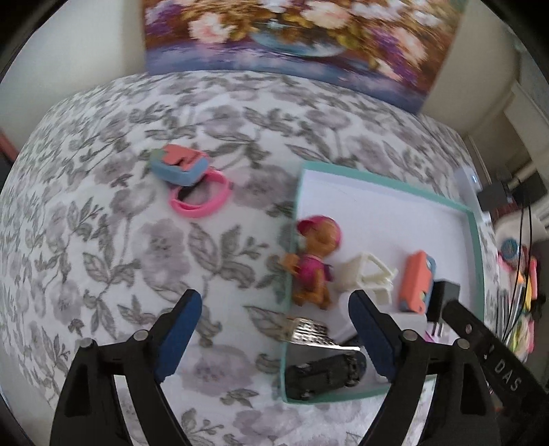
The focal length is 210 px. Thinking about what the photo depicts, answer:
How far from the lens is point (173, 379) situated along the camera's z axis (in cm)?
15.5

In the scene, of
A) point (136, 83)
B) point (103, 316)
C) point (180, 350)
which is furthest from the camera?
point (136, 83)

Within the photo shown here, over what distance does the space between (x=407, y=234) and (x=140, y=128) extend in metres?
0.409

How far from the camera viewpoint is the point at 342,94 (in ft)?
1.022

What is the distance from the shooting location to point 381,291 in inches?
6.58

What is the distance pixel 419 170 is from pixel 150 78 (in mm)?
553

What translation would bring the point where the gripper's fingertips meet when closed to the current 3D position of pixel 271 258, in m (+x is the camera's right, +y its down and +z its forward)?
(-0.002, -0.012, 0.075)

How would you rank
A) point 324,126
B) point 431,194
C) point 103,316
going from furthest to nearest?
point 324,126
point 431,194
point 103,316

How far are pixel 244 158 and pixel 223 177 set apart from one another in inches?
1.71

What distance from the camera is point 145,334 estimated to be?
0.225ft

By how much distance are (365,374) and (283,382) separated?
9.6 centimetres

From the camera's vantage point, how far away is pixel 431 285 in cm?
18.6

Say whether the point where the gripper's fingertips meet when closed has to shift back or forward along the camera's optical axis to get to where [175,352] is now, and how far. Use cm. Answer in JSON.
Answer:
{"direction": "back", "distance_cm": 5.6}

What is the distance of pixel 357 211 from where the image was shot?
22.8 centimetres

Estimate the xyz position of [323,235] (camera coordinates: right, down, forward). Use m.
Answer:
(0.040, 0.000, 0.166)

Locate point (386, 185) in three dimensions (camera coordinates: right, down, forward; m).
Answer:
(0.135, -0.061, 0.223)

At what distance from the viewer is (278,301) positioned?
0.633 ft

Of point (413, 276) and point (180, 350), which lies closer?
point (180, 350)

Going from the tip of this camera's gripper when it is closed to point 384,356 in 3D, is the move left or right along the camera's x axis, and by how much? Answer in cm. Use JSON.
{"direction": "right", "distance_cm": 4.5}

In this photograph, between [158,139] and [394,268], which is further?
[158,139]

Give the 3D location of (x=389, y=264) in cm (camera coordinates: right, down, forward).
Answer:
(13.1, 3.3, 21.1)

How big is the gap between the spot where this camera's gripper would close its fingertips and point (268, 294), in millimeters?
67

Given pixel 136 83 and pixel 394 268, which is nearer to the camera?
pixel 394 268

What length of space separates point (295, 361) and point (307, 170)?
19.5cm

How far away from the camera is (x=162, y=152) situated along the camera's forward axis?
0.696ft

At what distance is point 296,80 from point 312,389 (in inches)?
17.84

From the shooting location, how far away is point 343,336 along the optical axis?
0.465 feet
